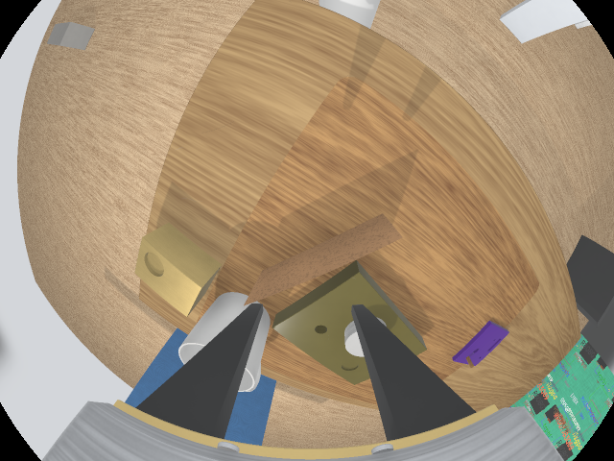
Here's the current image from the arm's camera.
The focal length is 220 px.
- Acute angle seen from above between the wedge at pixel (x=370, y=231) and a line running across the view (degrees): 29
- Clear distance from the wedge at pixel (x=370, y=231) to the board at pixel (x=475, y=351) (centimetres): 26.5
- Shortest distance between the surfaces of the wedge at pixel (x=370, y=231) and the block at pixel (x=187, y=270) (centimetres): 5.2
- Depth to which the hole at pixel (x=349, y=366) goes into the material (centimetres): 0.3
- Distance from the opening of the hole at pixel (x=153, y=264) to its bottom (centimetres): 0.6
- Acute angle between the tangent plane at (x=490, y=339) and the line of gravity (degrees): 89
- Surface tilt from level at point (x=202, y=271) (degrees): 90
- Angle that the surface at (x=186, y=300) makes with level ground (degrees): 0
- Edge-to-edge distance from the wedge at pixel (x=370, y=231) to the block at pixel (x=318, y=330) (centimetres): 1.4
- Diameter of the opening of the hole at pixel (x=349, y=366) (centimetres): 2.4
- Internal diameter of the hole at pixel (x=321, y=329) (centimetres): 1.5
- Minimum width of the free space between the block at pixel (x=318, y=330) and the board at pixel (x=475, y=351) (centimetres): 11.1
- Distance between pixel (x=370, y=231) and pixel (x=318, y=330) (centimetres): 14.1
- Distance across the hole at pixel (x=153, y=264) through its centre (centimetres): 3.1
